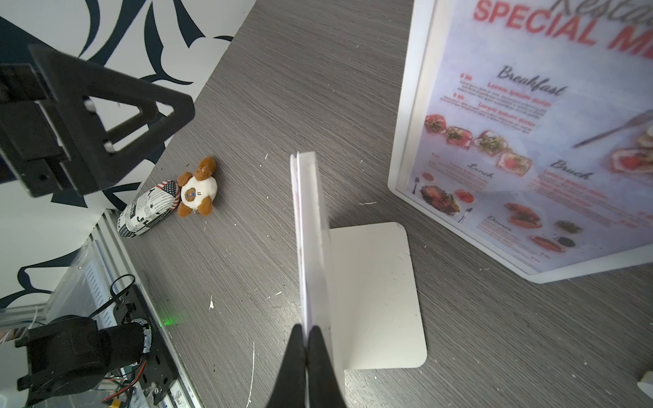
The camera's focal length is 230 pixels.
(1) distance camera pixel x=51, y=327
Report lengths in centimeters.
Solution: 30.8 cm.
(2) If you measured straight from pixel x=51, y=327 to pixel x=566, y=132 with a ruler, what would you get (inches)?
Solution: 21.7 in.
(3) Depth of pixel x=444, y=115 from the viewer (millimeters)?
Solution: 149 mm.
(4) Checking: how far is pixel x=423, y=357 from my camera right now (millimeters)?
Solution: 244 mm.
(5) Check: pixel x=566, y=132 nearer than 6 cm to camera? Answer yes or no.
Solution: No.
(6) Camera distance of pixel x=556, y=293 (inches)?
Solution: 8.4 in.
